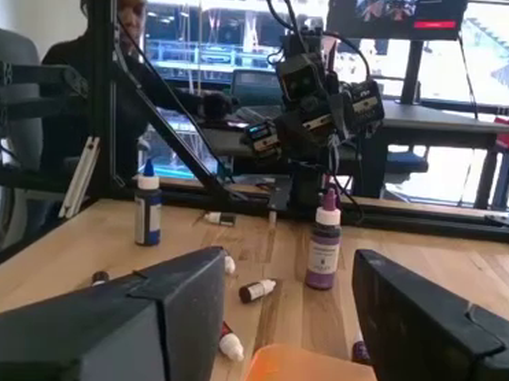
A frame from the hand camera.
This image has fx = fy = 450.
To push the bottle at 328,221 away from the gripper, which side of it should your hand go on, right or left, as seen from the camera?
=> left
If image x increased to the left instead, would the x of the bottle at 328,221 minus the x of the white cap at 231,344 be negative or positive?
=> negative
